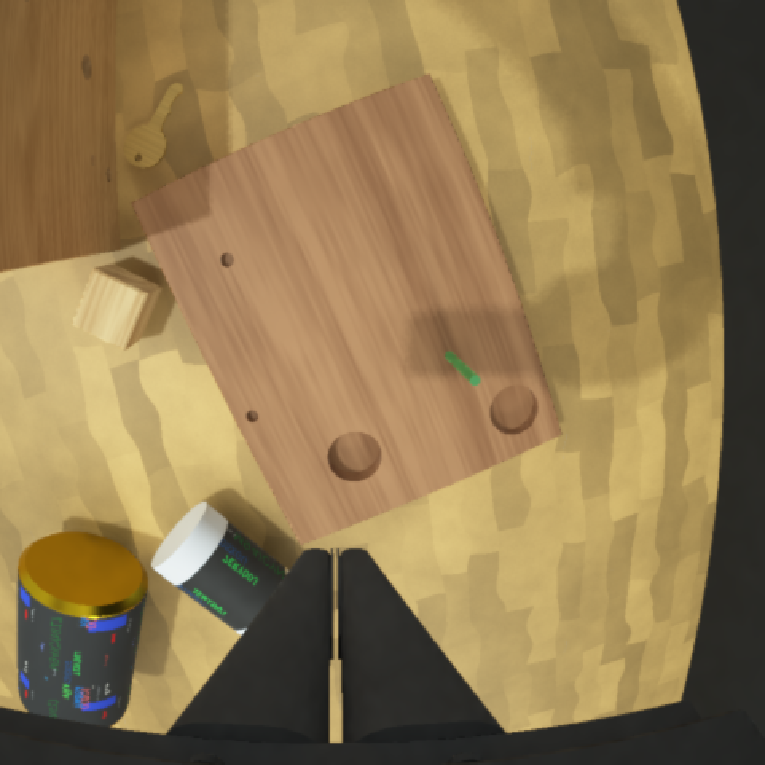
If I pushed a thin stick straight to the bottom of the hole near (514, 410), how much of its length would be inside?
0.8 centimeters

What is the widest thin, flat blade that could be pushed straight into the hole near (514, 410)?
2.7 centimeters

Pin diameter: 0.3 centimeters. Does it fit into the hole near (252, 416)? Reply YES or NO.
YES

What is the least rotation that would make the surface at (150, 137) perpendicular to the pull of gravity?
0°

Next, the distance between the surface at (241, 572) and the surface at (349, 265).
16.3 centimeters

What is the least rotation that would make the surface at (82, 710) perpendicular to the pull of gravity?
24°

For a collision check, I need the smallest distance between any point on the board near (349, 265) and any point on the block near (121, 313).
0.8 centimeters

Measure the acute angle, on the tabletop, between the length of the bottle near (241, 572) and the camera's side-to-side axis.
47°

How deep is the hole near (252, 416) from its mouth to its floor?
0.4 centimeters

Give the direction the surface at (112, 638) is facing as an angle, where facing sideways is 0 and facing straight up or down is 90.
44°

